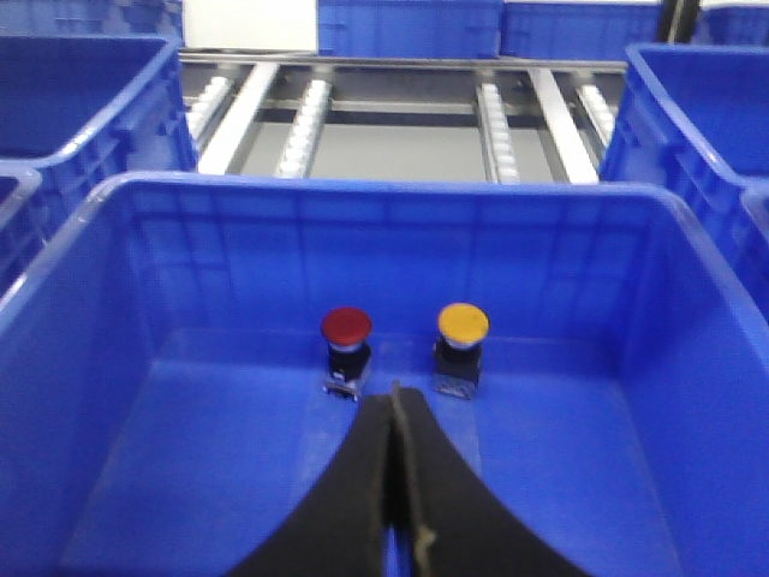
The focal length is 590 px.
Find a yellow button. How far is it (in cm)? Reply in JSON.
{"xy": [463, 323], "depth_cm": 45.2}
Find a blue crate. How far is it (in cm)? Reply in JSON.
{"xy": [367, 29], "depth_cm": 141.3}
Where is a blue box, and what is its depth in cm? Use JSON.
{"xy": [561, 30], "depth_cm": 173.0}
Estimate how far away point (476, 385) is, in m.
0.48
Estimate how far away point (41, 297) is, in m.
0.36
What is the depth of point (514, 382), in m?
0.51
